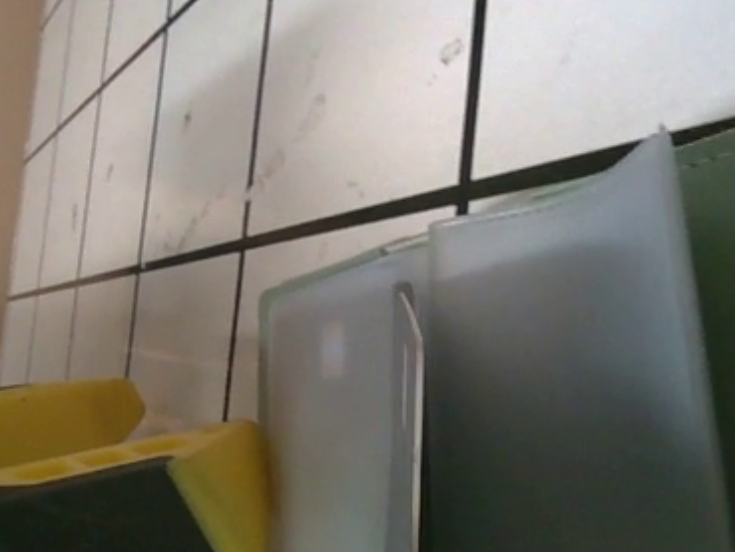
The camera sees the surface at <492, 463> at a depth of 118 mm.
From where the picture was taken, the surface at <198, 206> is about 270 mm away.
From the camera's viewpoint, the closer of the surface at <20, 361> and the surface at <586, 64> is the surface at <586, 64>.
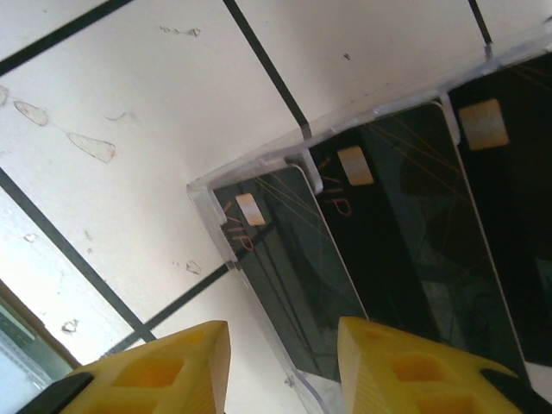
The camera sees the surface at <493, 23> at a depth of 160 mm.
From where the picture was taken, the surface at <169, 379> is about 72 mm away.
From the camera's viewpoint, the closer of the surface at <520, 74> and the surface at <153, 242> is the surface at <520, 74>.
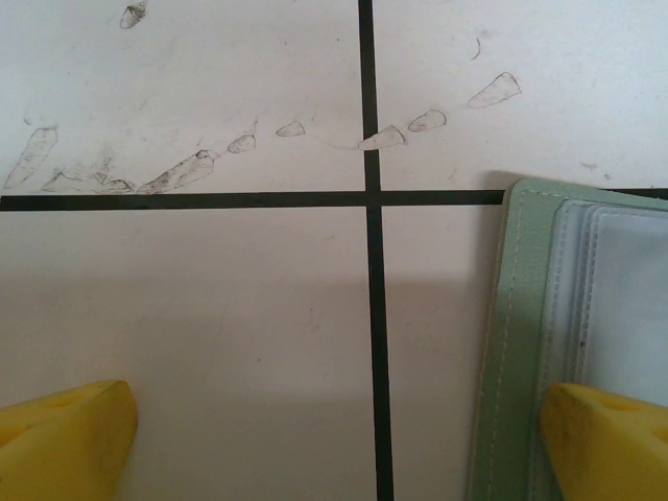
The camera sees the surface at <295, 230> at a depth of 103 mm.
From where the picture was taken, the surface at <234, 347> is about 99 mm away.
